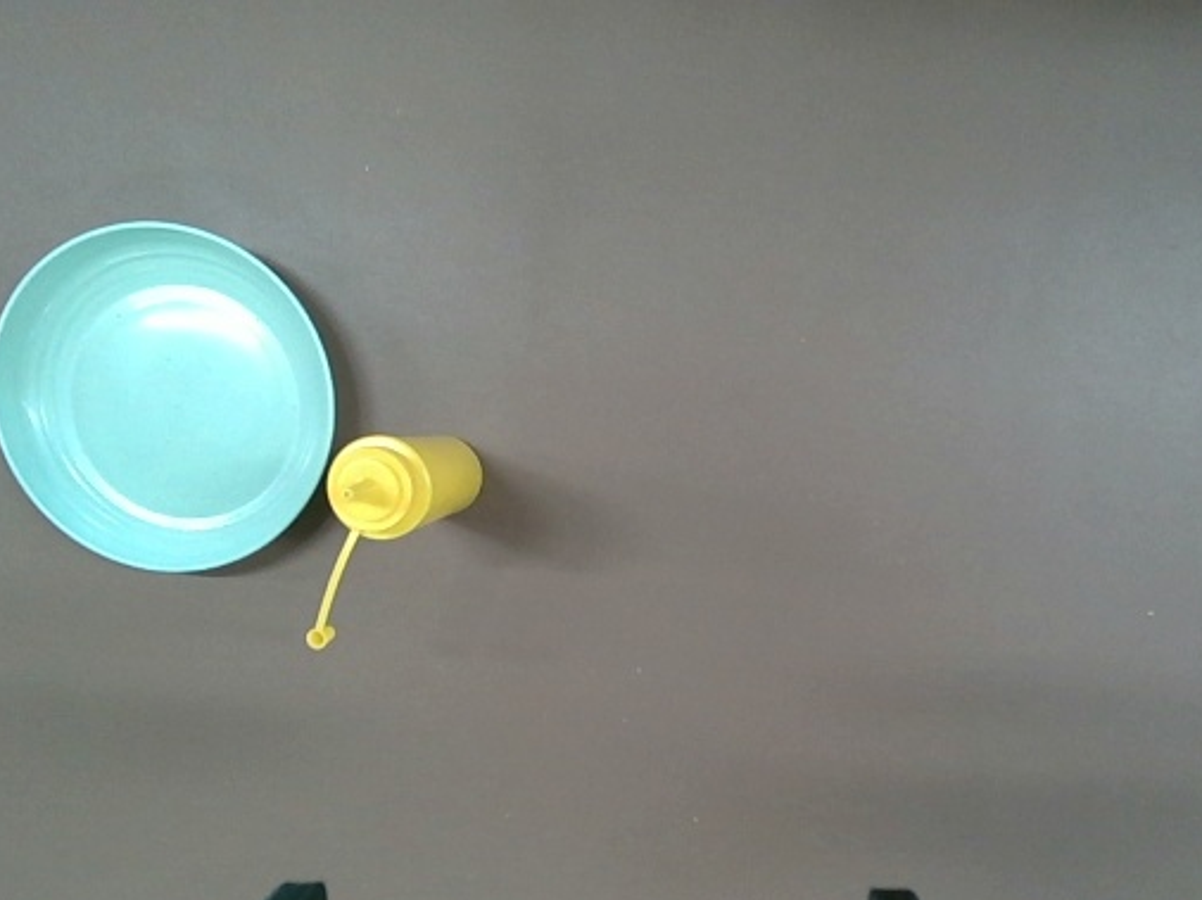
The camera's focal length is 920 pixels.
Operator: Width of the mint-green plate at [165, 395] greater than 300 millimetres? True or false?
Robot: false
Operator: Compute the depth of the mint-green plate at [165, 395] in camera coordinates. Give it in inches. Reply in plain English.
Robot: The mint-green plate at [165, 395] appears at a camera distance of 21.4 inches.
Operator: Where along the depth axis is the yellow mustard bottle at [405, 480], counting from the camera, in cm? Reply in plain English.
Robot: Measured from the camera, the yellow mustard bottle at [405, 480] is 41.6 centimetres away.
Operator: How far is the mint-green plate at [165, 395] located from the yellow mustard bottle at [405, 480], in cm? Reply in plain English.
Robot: The real-world distance between the mint-green plate at [165, 395] and the yellow mustard bottle at [405, 480] is approximately 23.0 centimetres.
